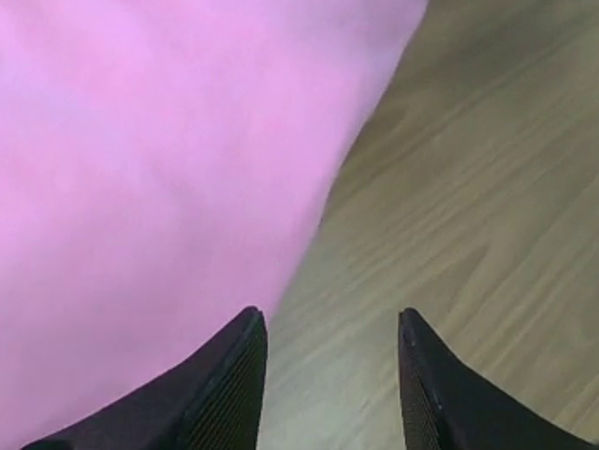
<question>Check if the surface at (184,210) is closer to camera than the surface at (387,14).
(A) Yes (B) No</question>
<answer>(A) Yes</answer>
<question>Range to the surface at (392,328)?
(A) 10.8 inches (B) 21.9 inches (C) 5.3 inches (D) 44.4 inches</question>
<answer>(A) 10.8 inches</answer>
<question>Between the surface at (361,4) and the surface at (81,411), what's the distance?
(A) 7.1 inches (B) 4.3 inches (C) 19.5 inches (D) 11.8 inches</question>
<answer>(A) 7.1 inches</answer>
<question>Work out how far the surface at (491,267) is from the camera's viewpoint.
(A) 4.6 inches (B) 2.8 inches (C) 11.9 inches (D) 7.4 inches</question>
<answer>(C) 11.9 inches</answer>
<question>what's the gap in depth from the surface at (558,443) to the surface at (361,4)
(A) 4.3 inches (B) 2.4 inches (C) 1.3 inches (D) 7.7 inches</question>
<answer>(D) 7.7 inches</answer>
